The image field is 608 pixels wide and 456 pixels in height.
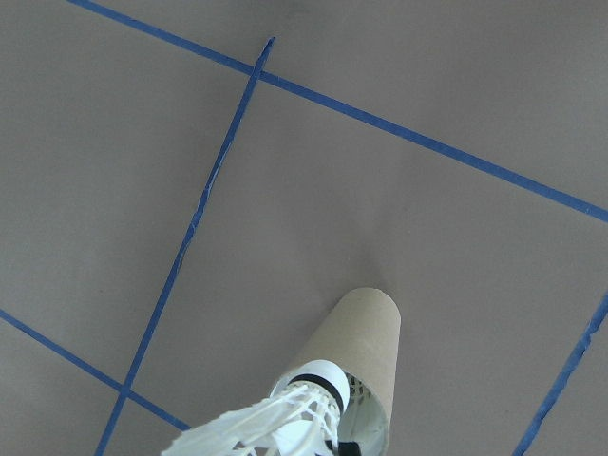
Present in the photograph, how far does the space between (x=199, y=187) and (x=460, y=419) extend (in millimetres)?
358

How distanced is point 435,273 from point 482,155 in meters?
0.119

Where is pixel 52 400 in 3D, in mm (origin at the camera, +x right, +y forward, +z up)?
(-312, 554, -205)

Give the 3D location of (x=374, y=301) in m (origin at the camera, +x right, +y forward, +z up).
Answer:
(0.065, 0.408, -0.060)

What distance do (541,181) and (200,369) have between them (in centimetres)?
39.9

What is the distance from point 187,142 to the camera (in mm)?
492

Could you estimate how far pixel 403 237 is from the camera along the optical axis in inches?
17.32

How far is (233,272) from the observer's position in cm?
48.6

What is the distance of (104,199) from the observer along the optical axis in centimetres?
52.2

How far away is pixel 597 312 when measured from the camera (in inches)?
15.79

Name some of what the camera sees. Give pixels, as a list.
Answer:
- badminton ball (275, 425)

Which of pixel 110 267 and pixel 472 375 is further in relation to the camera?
pixel 110 267

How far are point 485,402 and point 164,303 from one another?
353mm

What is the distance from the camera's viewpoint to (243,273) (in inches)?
19.03

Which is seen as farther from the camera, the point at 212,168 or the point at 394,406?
the point at 212,168

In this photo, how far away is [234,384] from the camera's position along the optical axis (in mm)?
493

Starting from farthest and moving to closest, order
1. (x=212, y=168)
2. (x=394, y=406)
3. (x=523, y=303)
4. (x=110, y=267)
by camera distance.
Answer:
1. (x=110, y=267)
2. (x=212, y=168)
3. (x=394, y=406)
4. (x=523, y=303)

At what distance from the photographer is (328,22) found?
1.473 ft
